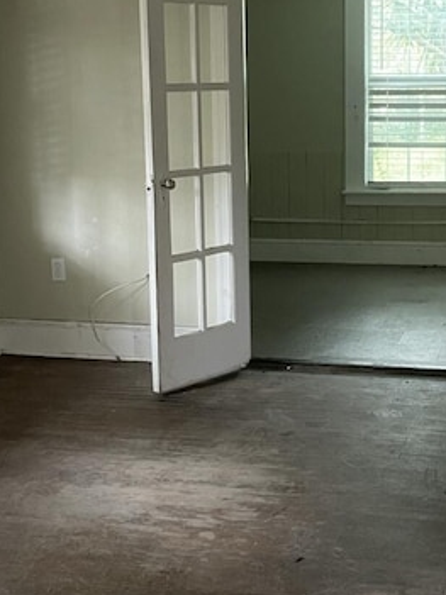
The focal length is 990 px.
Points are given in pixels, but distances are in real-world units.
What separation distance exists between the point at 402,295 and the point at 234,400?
8.13ft

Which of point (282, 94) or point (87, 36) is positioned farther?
point (282, 94)

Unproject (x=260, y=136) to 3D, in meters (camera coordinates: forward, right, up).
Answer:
(7.91, 0.30, 1.29)

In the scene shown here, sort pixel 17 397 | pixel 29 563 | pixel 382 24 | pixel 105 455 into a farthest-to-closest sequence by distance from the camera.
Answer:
pixel 382 24 > pixel 17 397 > pixel 105 455 > pixel 29 563

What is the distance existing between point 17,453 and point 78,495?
51cm

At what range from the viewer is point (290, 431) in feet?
13.1

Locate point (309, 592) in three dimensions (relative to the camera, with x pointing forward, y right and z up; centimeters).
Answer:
(275, 24, -80)

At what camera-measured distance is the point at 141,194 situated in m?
4.86

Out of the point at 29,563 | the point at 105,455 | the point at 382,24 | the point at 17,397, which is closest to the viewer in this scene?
the point at 29,563

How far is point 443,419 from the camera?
4063 mm

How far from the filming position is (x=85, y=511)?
3.32 m

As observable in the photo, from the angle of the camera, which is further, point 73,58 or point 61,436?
point 73,58

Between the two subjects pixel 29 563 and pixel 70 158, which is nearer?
pixel 29 563

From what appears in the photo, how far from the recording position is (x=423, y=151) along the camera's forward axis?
754 cm

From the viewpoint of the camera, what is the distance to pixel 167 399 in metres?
4.43

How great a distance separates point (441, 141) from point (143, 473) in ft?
15.4

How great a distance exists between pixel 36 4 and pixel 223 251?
1535 mm

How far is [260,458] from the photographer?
3.71 meters

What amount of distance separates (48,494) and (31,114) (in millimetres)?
2206

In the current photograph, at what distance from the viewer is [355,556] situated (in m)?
2.94

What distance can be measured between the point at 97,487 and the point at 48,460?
1.13 feet

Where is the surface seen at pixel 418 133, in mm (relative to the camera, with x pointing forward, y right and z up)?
(7513, 1496, 1262)

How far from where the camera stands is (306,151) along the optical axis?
780cm
